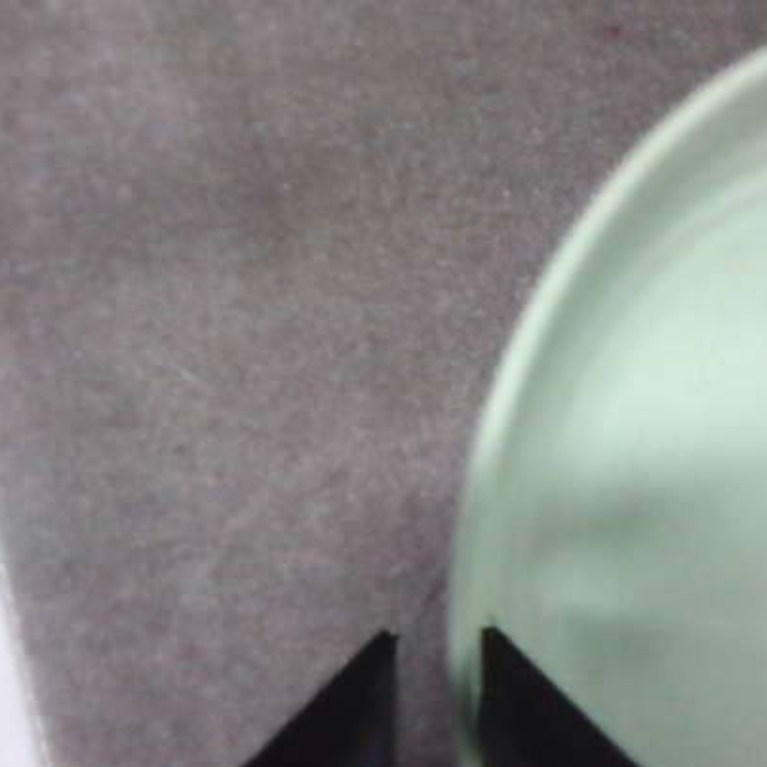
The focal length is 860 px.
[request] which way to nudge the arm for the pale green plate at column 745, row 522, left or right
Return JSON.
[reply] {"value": "right"}
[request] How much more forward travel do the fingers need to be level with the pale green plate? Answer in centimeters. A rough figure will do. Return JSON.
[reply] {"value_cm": 4}
